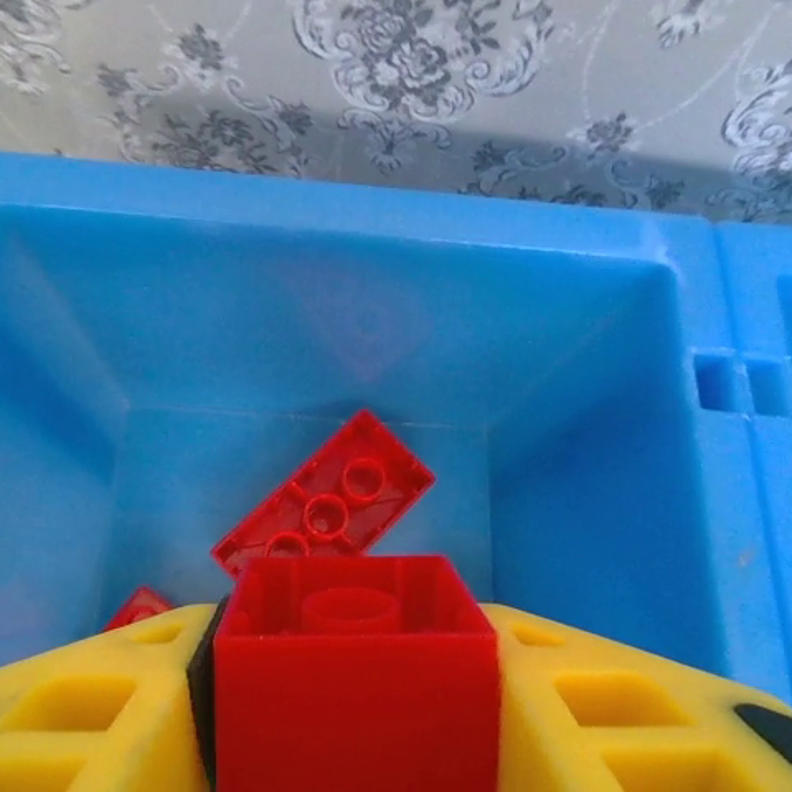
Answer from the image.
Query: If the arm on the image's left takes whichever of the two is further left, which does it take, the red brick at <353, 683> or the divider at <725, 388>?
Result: The red brick
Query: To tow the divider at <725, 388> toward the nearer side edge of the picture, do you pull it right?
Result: Yes
